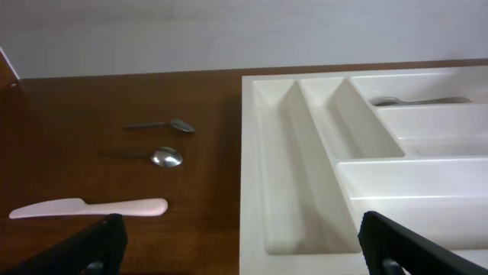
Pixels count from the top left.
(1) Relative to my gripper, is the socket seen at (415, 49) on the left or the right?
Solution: I can't see the socket here.
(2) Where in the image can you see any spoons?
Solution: (181, 125)
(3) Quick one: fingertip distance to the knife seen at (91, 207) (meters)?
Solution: 0.255 m.
